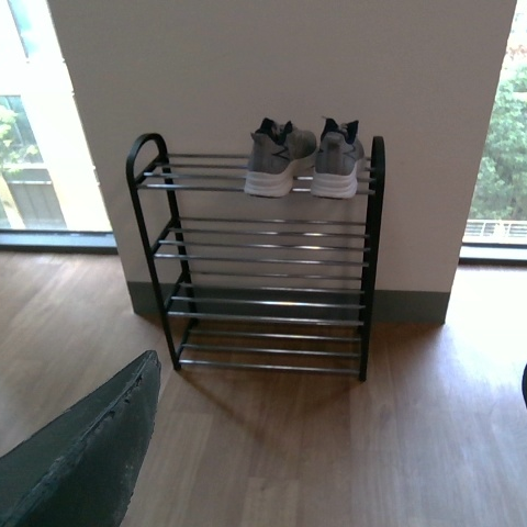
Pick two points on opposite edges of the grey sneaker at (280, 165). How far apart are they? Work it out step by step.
Actual size ~ 13.8 cm
Endpoints: (276, 197), (286, 123)
Apparent size = sqrt((286 - 276)**2 + (197 - 123)**2) = 75 px
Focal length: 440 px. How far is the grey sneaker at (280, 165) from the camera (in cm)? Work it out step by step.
Depth = focal length * actual size / apparent size = 440 * 13.8 / 75 = 81.0 cm
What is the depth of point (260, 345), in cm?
116.6
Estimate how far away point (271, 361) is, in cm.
111.0
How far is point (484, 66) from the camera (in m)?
0.879
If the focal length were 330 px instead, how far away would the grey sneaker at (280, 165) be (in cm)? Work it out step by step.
Depth = focal length * actual size / apparent size = 330 * 13.8 / 75 = 60.7 cm
